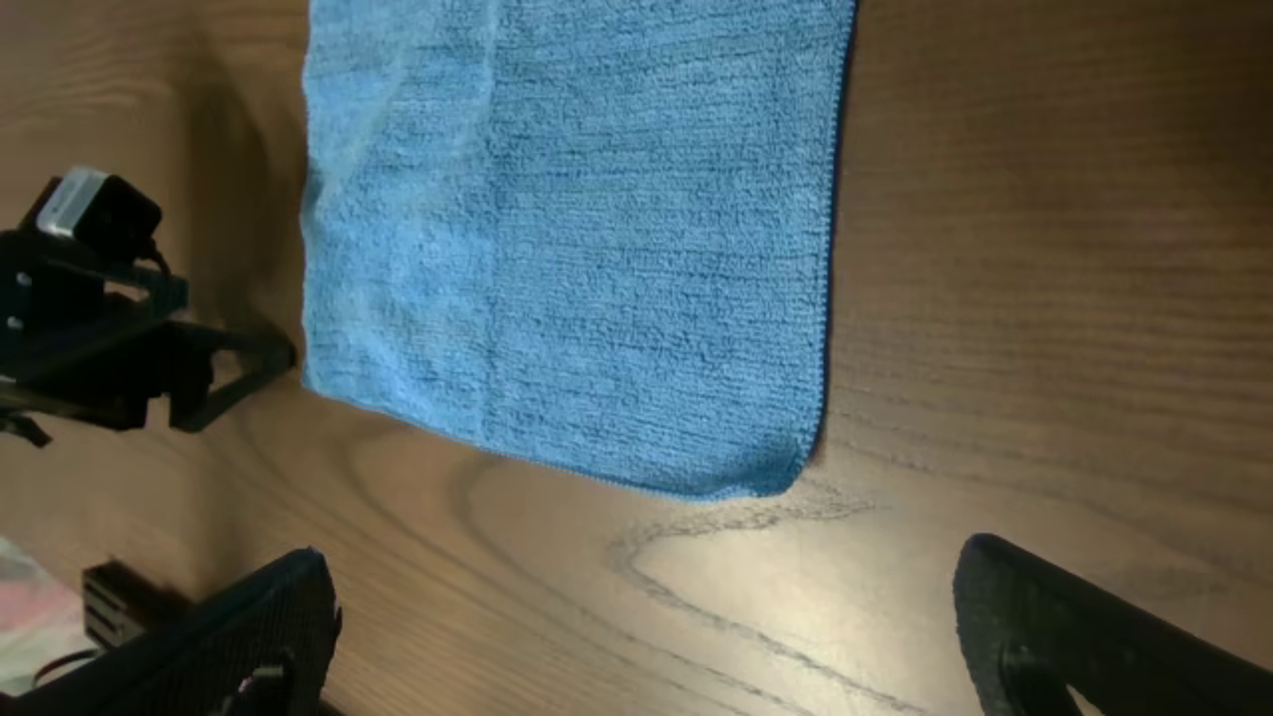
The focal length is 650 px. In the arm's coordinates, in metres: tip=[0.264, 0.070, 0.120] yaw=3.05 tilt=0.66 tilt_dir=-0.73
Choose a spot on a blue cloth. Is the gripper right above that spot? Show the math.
Blue cloth: pixel (567, 217)
Where the gripper would land: (851, 442)
Offset right in the image ≈ -0.113 m
Offset up in the image ≈ 0.080 m
Image right, in the arm's axes = (cos(yaw), sin(yaw)) = (cos(3.05), sin(3.05)) = (-0.996, 0.091)
Image up, in the arm's axes = (-sin(yaw), cos(yaw)) = (-0.091, -0.996)
Move = offset right * image right + offset up * image up = -0.113 * (-0.996, 0.091) + 0.080 * (-0.091, -0.996) = (0.105, -0.090) m
New position = tip + move = (0.264, 0.070) + (0.105, -0.090) = (0.369, -0.020) m
Length of the move = sqrt(0.105^2 + (-0.090)^2) = 0.138 m
Lined up (within 0.02 m)? 0.138 >= 0.02, so no
